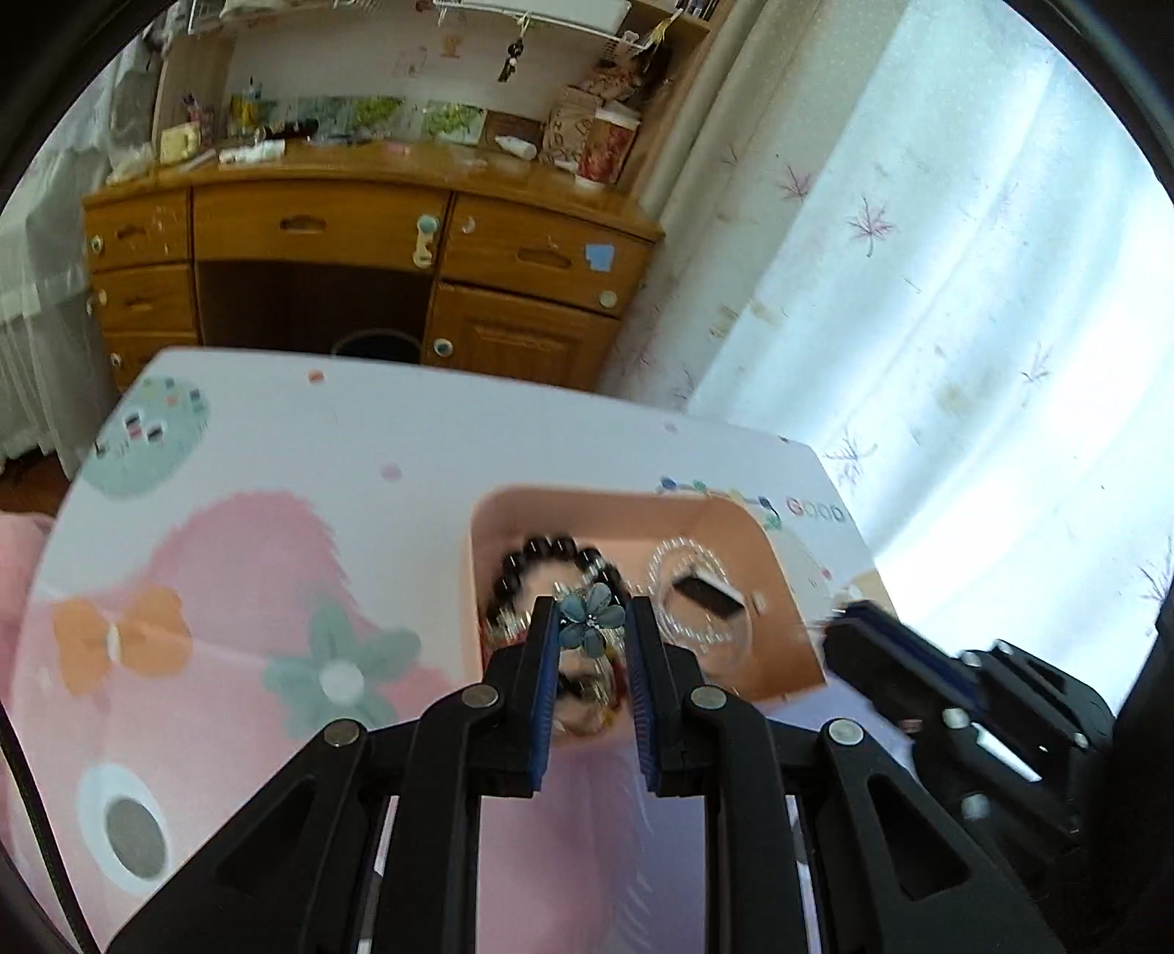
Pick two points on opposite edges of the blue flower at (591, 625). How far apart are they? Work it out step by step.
Physical size ≈ 2.1 cm
Edge pixels: (591, 587), (592, 657)
Apparent size = √((592 - 591)² + (657 - 587)²) = 70 px
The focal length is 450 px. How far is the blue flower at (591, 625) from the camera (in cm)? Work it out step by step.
Distance from the camera = focal length · physical size / apparent size = 450 · 2.1 / 70 = 13.5 cm
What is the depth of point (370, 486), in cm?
24.7
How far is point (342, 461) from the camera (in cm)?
25.0
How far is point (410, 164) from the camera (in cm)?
54.5
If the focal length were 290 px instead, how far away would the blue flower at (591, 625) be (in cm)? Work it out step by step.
Distance from the camera = focal length · physical size / apparent size = 290 · 2.1 / 70 = 8.7 cm
